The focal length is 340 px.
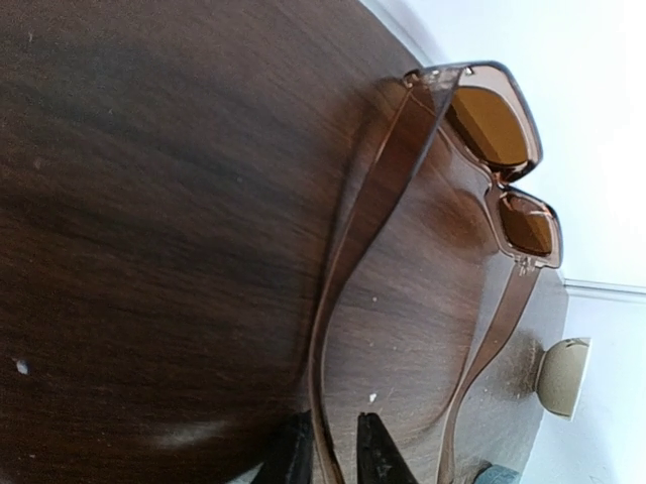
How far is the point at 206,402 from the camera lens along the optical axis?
0.07 m

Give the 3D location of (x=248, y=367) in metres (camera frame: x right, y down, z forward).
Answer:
(-0.021, 0.029, 0.081)

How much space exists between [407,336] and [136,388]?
0.10 meters

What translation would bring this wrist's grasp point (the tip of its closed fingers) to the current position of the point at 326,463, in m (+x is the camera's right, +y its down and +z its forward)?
(-0.003, 0.020, 0.009)

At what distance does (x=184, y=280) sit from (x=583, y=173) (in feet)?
0.92

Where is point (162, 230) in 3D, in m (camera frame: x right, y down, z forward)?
(-0.035, -0.005, 0.065)

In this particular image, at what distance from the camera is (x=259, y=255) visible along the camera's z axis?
82mm

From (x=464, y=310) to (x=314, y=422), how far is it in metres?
0.11

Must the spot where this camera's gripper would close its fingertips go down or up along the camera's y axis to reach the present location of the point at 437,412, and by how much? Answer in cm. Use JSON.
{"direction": "down", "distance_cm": 3.2}

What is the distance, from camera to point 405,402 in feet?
0.45

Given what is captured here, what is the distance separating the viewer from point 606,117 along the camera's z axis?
14.6 cm

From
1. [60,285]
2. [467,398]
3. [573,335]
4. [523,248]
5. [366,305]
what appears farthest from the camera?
[573,335]

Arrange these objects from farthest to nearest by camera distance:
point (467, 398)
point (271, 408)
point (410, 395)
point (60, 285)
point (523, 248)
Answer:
1. point (467, 398)
2. point (523, 248)
3. point (410, 395)
4. point (271, 408)
5. point (60, 285)

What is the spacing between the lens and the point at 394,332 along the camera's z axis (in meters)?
0.12

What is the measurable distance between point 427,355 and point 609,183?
0.22 metres

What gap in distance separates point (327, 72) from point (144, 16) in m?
0.06

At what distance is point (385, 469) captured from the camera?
0.206ft

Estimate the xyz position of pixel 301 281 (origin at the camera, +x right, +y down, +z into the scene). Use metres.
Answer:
(-0.008, 0.008, 0.091)

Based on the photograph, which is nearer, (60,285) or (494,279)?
(60,285)

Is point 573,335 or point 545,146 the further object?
point 573,335

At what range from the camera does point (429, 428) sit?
0.515ft

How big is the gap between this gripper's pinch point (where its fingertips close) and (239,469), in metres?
0.03

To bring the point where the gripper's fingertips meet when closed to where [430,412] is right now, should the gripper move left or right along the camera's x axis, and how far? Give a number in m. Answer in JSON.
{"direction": "right", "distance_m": 0.049}

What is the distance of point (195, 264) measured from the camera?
0.07 meters

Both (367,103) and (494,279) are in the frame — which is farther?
(494,279)

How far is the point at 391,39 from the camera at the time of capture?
113 millimetres

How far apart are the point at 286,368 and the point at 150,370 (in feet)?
0.12
